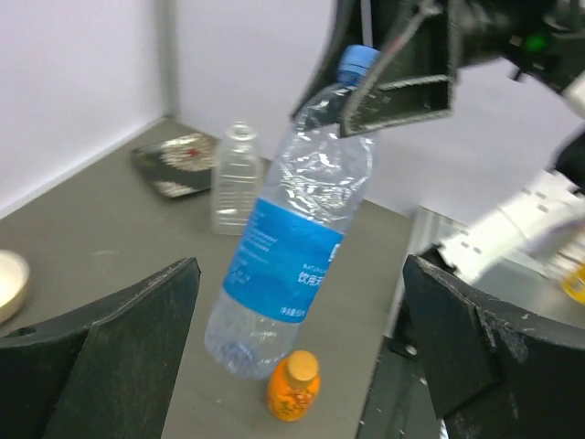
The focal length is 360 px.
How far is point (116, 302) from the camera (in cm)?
9.7
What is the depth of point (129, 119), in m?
0.881
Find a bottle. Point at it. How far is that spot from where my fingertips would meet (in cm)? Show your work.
Where the fingertips would meet: pixel (299, 266), depth ≈ 14.9 cm
Bottle: pixel (312, 194), depth ≈ 21.3 cm
Ahead = object depth − fingertip depth = 21.3 − 14.9 = 6.4 cm
Right of the fingertips ≈ 0.8 cm
Down from the fingertips ≈ -3.5 cm
Total distance = √(ahead² + right² + down²) = √(6.4² + 0.8² + (-3.5)²) = 7.3 cm
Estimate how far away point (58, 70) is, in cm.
66.4
